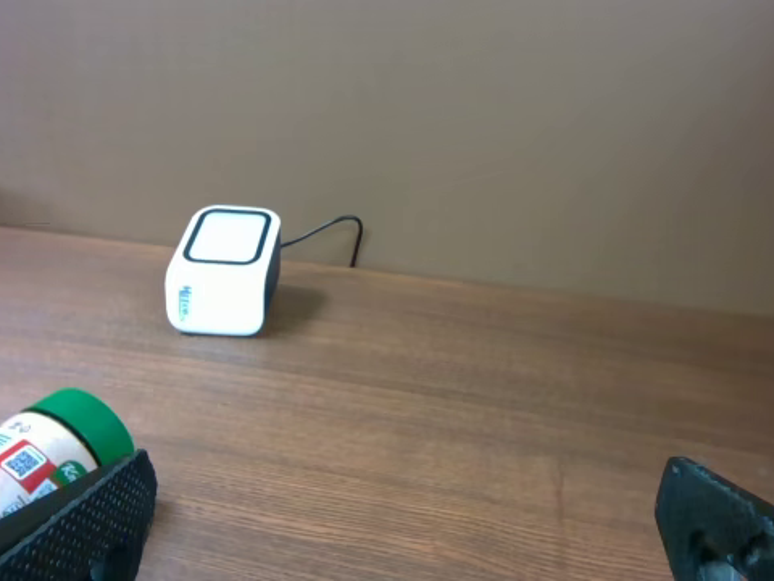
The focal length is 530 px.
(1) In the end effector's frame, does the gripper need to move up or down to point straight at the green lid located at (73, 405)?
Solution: down
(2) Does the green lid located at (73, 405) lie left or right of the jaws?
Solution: left
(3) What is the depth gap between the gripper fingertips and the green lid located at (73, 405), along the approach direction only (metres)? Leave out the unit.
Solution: 0.161
